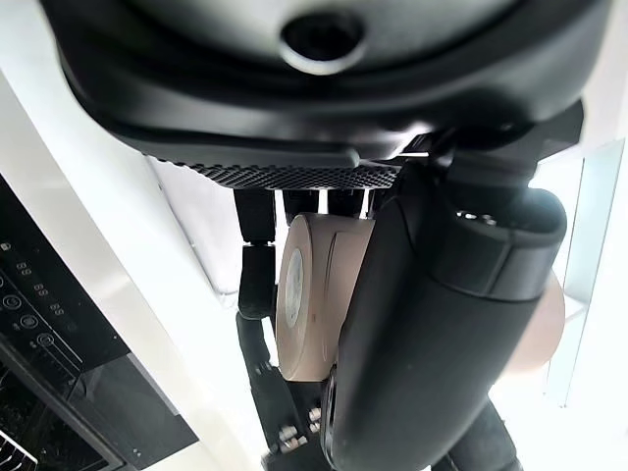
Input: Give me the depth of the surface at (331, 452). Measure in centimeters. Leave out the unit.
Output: 9.8
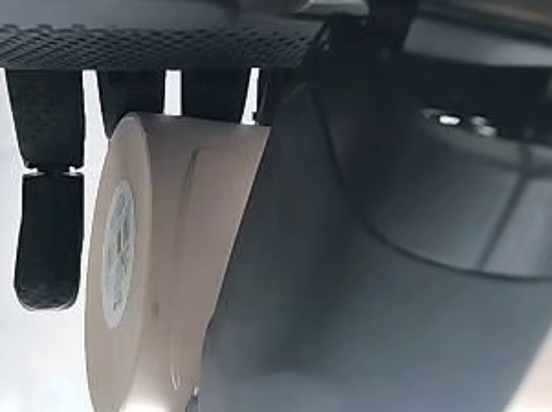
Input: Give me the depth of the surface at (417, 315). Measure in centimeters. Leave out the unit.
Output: 6.5
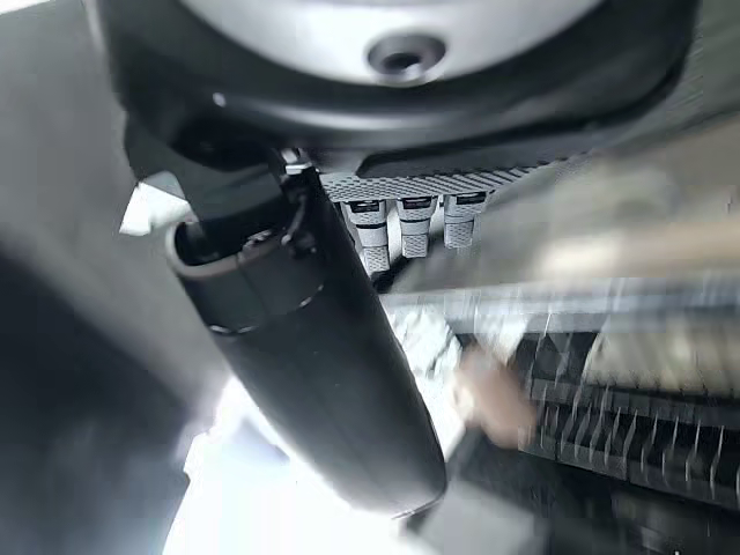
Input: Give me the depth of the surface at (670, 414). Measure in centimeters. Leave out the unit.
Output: 43.4
